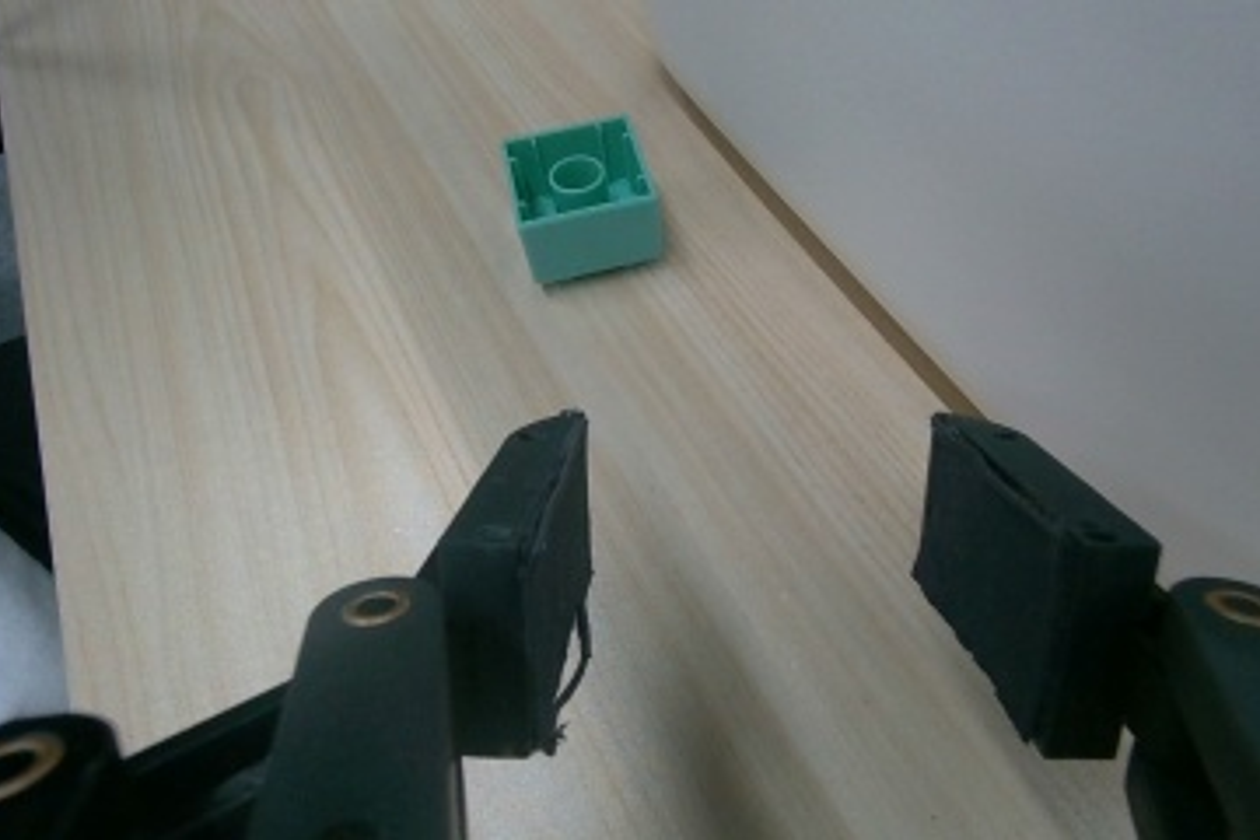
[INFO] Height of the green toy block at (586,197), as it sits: 2.1 centimetres.
